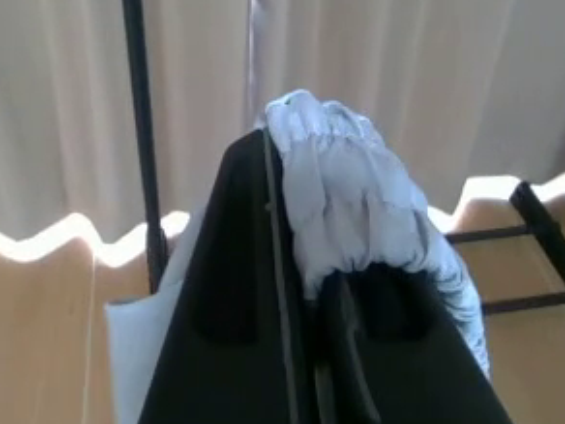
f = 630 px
How do the spot at pixel (99, 295) and the spot at pixel (155, 6) compare, which is closer to the camera? -> the spot at pixel (155, 6)
From this vantage point, how far off is the spot at pixel (562, 101) in centimetres? No need to be exact. Don't use digits. -> one hundred eleven centimetres
Is distance camera to the spot at pixel (486, 182) smaller than 200 centimetres? Return a boolean. -> true
how far away is the spot at pixel (562, 101) from the spot at pixel (540, 6)
Give it in centimetres. No need to be exact. Don't use digits. -> twenty-two centimetres
